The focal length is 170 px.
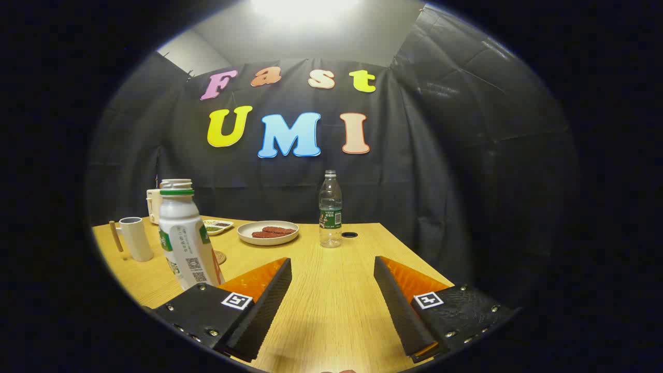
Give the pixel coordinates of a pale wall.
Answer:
[311,47]

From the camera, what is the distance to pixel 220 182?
0.787m

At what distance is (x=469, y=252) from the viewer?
18.41 inches

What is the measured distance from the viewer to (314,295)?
0.629ft

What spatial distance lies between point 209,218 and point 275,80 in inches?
39.71

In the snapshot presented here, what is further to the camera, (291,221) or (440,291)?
(291,221)

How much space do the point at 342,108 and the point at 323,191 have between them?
0.679m

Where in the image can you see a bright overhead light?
[303, 8]

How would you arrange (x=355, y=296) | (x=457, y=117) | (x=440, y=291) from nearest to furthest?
(x=440, y=291) < (x=355, y=296) < (x=457, y=117)

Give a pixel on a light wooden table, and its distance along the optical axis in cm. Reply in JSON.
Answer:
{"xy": [331, 290], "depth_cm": 20.4}

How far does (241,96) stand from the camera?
781mm

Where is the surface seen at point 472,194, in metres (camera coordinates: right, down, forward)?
(0.526, 0.004, 0.500)

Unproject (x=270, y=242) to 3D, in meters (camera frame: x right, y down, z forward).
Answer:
(-0.155, 0.132, 0.363)

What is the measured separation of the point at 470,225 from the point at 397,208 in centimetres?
36.6

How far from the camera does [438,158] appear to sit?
0.647 metres

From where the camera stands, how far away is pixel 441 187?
0.627 m

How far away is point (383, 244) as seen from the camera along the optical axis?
399 millimetres

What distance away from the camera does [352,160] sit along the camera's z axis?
819 millimetres

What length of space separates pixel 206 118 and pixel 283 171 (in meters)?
0.748

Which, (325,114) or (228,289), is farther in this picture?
(325,114)
